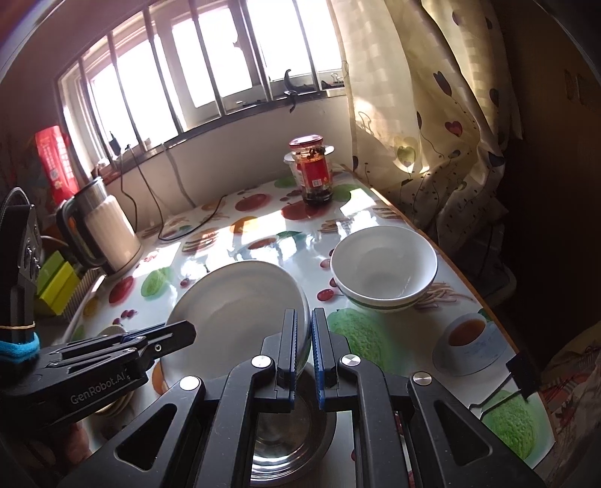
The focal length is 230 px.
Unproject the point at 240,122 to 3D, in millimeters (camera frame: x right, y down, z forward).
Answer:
(-167, -371, 554)

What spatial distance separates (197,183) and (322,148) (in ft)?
1.41

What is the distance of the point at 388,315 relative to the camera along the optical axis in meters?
0.24

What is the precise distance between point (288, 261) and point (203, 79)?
63.5cm

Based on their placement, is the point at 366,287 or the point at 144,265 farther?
the point at 144,265

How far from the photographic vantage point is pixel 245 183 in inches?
25.87

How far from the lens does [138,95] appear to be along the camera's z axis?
0.44 metres

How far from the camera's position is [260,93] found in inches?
21.79

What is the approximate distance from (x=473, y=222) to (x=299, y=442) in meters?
0.56

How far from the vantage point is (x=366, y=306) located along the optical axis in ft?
0.66

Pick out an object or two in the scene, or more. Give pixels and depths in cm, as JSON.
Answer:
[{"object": "kettle", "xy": [105, 233], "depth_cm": 39.1}, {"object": "red-lidded jar", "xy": [312, 173], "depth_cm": 41.4}, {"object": "steel bowl", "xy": [286, 443], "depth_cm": 13.1}, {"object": "curtain", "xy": [432, 131], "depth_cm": 44.2}, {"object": "smaller white bowl", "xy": [383, 270], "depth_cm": 25.8}]

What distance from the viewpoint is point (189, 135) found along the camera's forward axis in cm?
54.9

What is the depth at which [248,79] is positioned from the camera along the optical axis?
553 mm

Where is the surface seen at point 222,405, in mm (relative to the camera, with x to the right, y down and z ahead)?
(-23, 45, 56)

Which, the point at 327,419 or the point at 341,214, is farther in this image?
the point at 341,214

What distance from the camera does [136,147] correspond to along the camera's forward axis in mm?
531

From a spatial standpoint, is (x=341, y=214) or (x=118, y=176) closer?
(x=341, y=214)

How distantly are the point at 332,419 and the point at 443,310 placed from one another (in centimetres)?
16.9
